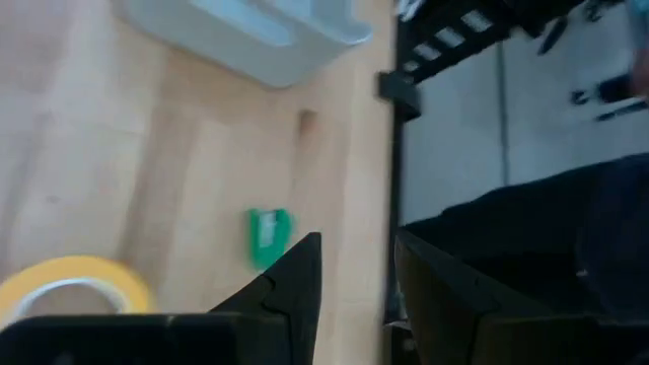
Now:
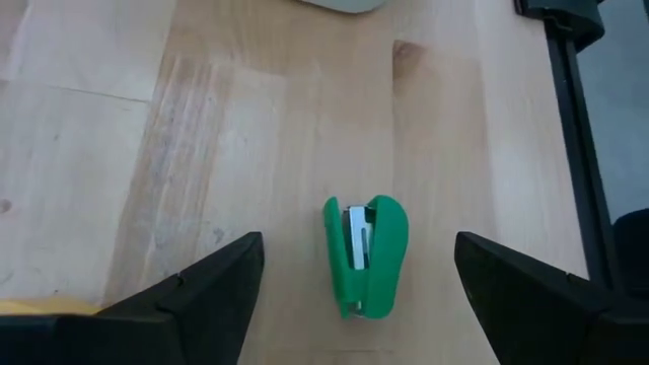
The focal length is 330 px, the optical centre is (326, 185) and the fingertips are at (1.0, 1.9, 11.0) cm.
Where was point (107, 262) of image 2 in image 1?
[120, 235]
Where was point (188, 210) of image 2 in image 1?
[168, 207]
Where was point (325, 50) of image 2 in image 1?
[257, 111]
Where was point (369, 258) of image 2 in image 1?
[270, 243]
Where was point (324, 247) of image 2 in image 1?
[247, 237]
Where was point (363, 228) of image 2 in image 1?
[268, 227]
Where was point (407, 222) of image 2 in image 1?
[291, 224]
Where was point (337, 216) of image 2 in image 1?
[255, 220]
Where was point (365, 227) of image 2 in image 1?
[269, 227]
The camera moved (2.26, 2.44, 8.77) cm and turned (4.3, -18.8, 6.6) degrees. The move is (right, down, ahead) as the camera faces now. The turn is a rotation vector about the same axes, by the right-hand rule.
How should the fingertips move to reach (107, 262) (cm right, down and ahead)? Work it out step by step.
In image 1: (120, 235)
Lens distortion: small
With the camera's turn undone = (120, 235) rotated by (-4.3, 18.8, -6.6) degrees = (254, 268)
Disparity in x = 254 - 107 = 147 px
Pixels from centre = 254 - 326 = -72 px
Depth = (focal length × move right - pixels from centre × move ahead) / disparity = (330 × 2.26 - (-72) × 8.77) / 147 = (745.8 - (-631.44)) / 147 = 1377.24 / 147 = 9.4 cm
Right of the camera = (x - centre x) × depth / focal length = (107 - 326) × 9.4 / 330 = -6.2 cm
Down from the camera = (y - centre y) × depth / focal length = (262 - 185) × 9.4 / 330 = 2.2 cm
Offset = (right, down, depth) - fingertips = (-6.2, 2.2, 9.4) - (1.0, 1.9, 11.0) = (-7.2, 0.3, -1.6) cm
Would the fingertips close on that exact spot? no
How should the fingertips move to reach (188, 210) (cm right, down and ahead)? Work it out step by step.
In image 1: (168, 207)
Lens distortion: small
With the camera's turn undone = (168, 207) rotated by (-4.3, 18.8, -6.6) degrees = (290, 240)
Disparity in x = 290 - 188 = 102 px
Pixels from centre = 290 - 326 = -36 px
Depth = (focal length × move right - pixels from centre × move ahead) / disparity = (330 × 2.26 - (-36) × 8.77) / 102 = (745.8 - (-315.72)) / 102 = 1061.52 / 102 = 10.4 cm
Right of the camera = (x - centre x) × depth / focal length = (188 - 326) × 10.4 / 330 = -4.3 cm
Down from the camera = (y - centre y) × depth / focal length = (210 - 185) × 10.4 / 330 = 0.8 cm
Offset = (right, down, depth) - fingertips = (-4.3, 0.8, 10.4) - (1.0, 1.9, 11.0) = (-5.3, -1.1, -0.6) cm
Would the fingertips close on that exact spot? no
